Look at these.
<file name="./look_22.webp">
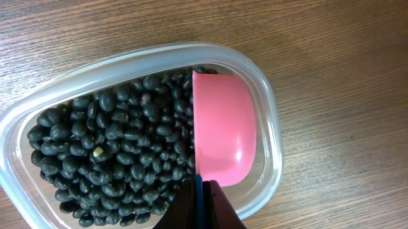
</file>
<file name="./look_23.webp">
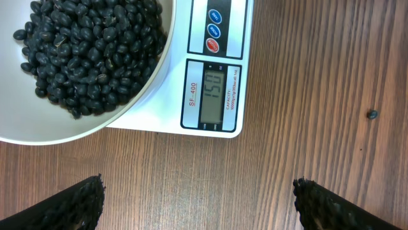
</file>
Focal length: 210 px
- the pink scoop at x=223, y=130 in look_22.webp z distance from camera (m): 0.114
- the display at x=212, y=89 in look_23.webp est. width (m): 0.019
